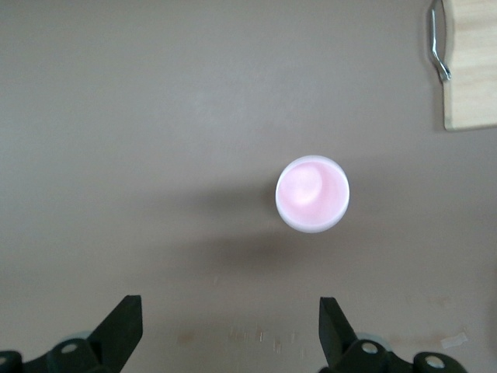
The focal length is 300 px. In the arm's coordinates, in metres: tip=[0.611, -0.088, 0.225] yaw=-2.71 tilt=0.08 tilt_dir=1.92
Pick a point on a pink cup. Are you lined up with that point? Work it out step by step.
Pink cup: at (313, 192)
Going straight down, the gripper lands at: (244, 206)
Error right in the picture ~ 0.088 m
Error up in the picture ~ 0.020 m
Picture right, in the arm's axes = (cos(yaw), sin(yaw)) = (cos(-2.71), sin(-2.71)) = (-0.908, -0.418)
Picture up, in the arm's axes = (-sin(yaw), cos(yaw)) = (0.418, -0.908)
Move = error right * picture right + error up * picture up = 0.088 * (-0.908, -0.418) + 0.020 * (0.418, -0.908) = (-0.072, -0.055) m
Target = tip + move = (0.611, -0.088) + (-0.072, -0.055) = (0.539, -0.143) m
Distance to move = sqrt((-0.072)**2 + (-0.055)**2) = 0.091 m
Lined up (within 0.02 m)? 0.091 >= 0.02, so no
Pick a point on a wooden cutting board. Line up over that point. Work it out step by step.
Wooden cutting board: at (470, 92)
Going straight down, the gripper lands at: (244, 206)
Error right in the picture ~ 0.283 m
Error up in the picture ~ 0.141 m
Picture right, in the arm's axes = (cos(yaw), sin(yaw)) = (cos(-2.71), sin(-2.71)) = (-0.908, -0.418)
Picture up, in the arm's axes = (-sin(yaw), cos(yaw)) = (0.418, -0.908)
Move = error right * picture right + error up * picture up = 0.283 * (-0.908, -0.418) + 0.141 * (0.418, -0.908) = (-0.198, -0.246) m
Target = tip + move = (0.611, -0.088) + (-0.198, -0.246) = (0.413, -0.334) m
Distance to move = sqrt((-0.198)**2 + (-0.246)**2) = 0.316 m
Lined up to begin with (within 0.02 m)? 0.316 >= 0.02, so no
